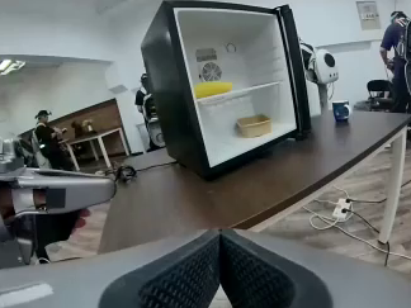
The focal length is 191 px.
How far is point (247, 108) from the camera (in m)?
0.84
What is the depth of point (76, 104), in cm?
371.9
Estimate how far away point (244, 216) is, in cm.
35.4
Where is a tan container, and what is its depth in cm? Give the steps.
Position in the image: (255, 126)
Opposite edges: (238, 129), (271, 123)
Size in the image = sqrt((271 - 238)^2 + (129 - 123)^2) = 34 px
Physical size ≈ 12.0 cm
Depth = focal length * physical size / size in the image = 191 * 12.0 / 34 = 67.4 cm
